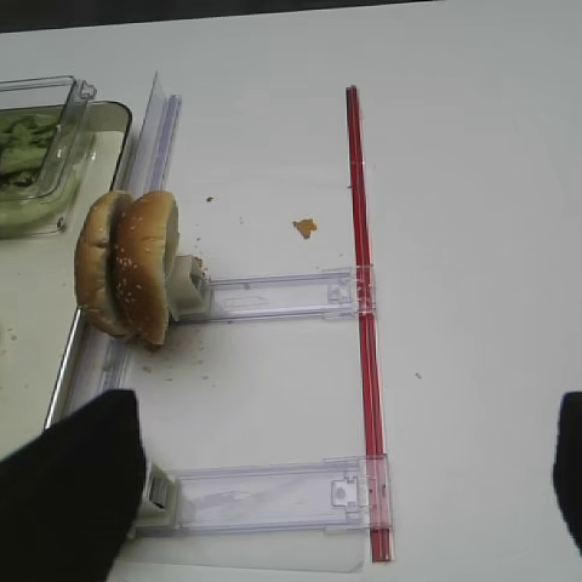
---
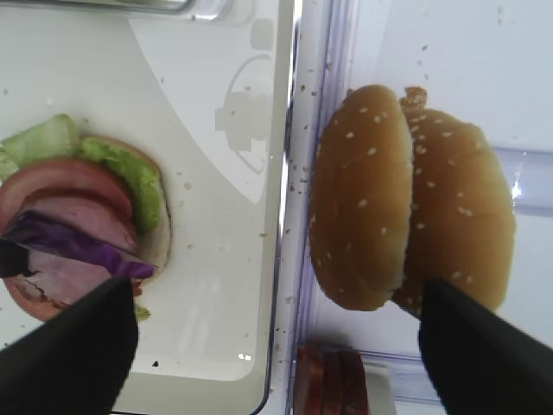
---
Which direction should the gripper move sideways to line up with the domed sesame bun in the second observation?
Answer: Right
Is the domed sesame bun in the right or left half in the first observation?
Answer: Left
